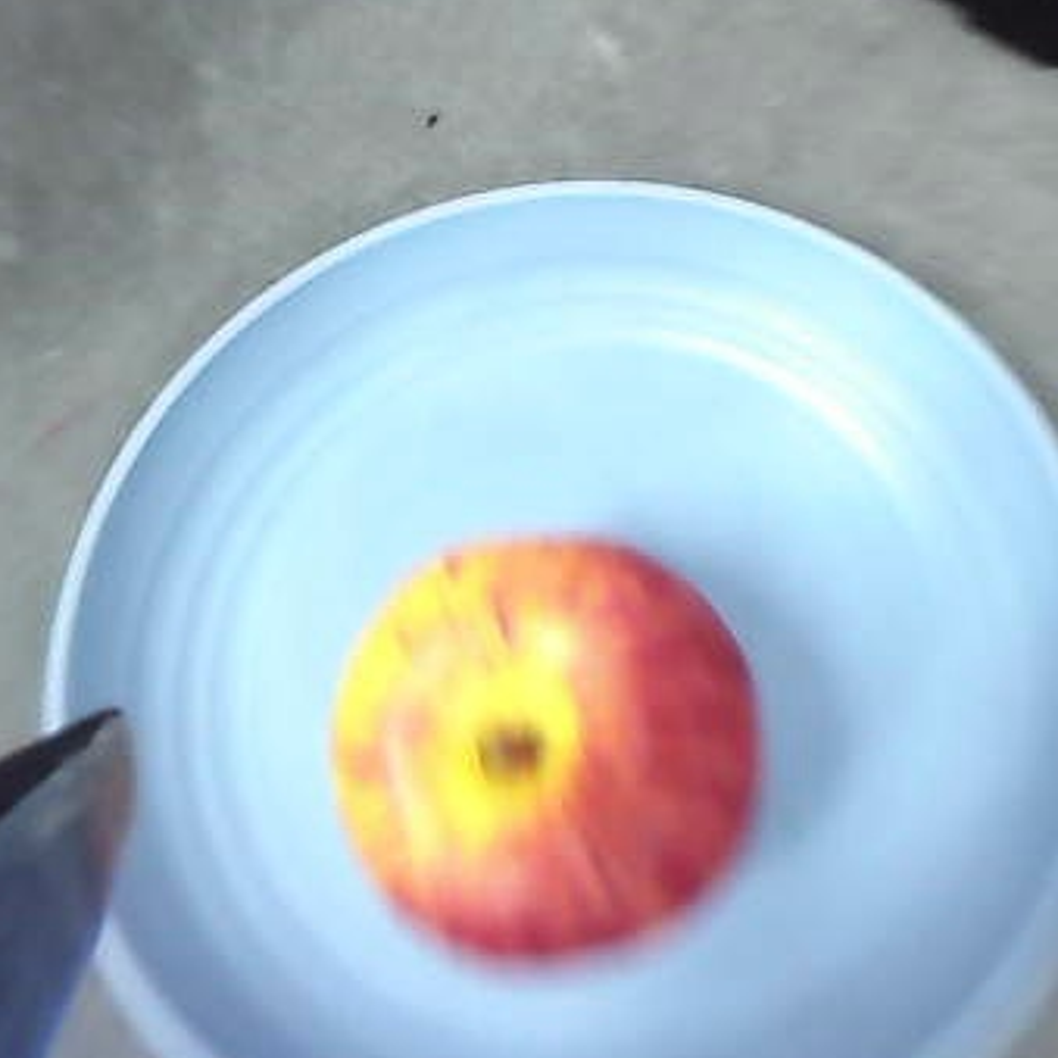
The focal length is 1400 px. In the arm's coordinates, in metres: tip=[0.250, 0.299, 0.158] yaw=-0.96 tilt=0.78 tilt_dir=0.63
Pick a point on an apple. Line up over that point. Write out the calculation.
Apple: pixel (544, 744)
Spot straight below the gripper: (642, 873)
Gap right in the picture: about -0.015 m
Gap up in the picture: about 0.019 m
Picture right, in the arm's axes = (cos(yaw), sin(yaw)) = (cos(-0.96), sin(-0.96)) = (0.574, -0.819)
Picture up, in the arm's axes = (-sin(yaw), cos(yaw)) = (0.819, 0.574)
Move = gap right * picture right + gap up * picture up = -0.015 * (0.574, -0.819) + 0.019 * (0.819, 0.574) = (0.007, 0.023) m
Target = tip + move = (0.250, 0.299) + (0.007, 0.023) = (0.257, 0.322) m
Length of the move = sqrt(0.007^2 + 0.023^2) = 0.024 m
Lined up before moving (within 0.02 m)? 0.024 >= 0.02, so no
